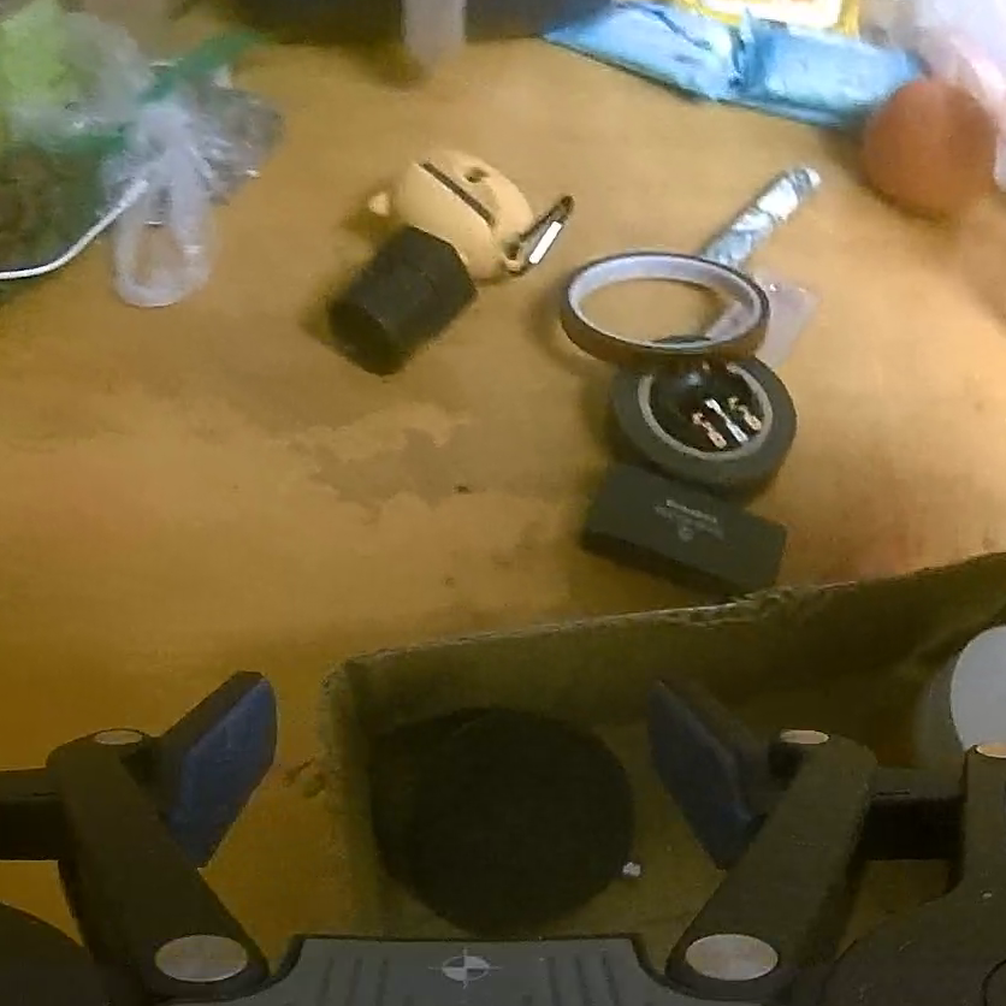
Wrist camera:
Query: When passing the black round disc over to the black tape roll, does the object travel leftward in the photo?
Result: No
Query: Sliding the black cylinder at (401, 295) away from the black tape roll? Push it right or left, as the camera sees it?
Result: Left
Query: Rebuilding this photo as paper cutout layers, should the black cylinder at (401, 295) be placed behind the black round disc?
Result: Yes
